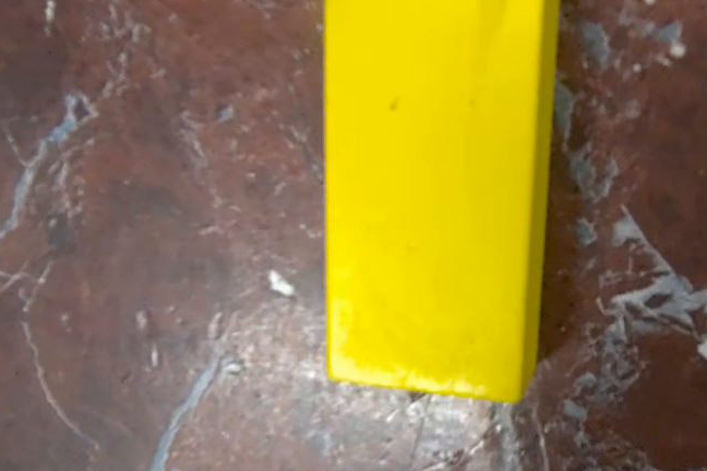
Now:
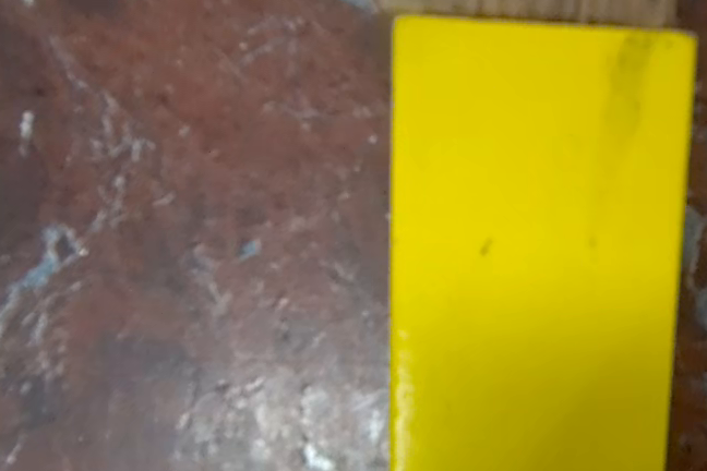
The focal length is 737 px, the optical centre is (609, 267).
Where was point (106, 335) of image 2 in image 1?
[114, 181]
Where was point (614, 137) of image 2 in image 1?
[487, 21]
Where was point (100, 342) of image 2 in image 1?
[110, 187]
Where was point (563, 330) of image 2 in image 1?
[452, 169]
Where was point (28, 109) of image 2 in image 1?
out of view
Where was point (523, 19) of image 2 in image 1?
out of view
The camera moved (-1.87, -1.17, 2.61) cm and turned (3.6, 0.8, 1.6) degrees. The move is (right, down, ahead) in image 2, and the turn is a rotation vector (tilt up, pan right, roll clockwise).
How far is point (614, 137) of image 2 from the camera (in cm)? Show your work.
Match in image 1: (487, 21)
Lens distortion: small, but non-square pixels can throw off triangulation
Depth: about 7.3 cm
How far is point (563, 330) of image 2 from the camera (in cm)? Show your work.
Match in image 1: (452, 169)
Lens distortion: small
Without the rotation = (452, 169) rotated by (-3.6, -0.8, -1.6) degrees = (440, 220)
Shift in x = 440 - 563 = -123 px
Pixels from centre = 440 - 609 = -169 px
Depth = (focal length * move right - pixels from centre * move ahead) / shift = (737 * (-1.87) - (-169) * 2.61) / (-123) = (-1378.19 - (-441.09)) / (-123) = -937.1 / (-123) = 7.6 cm
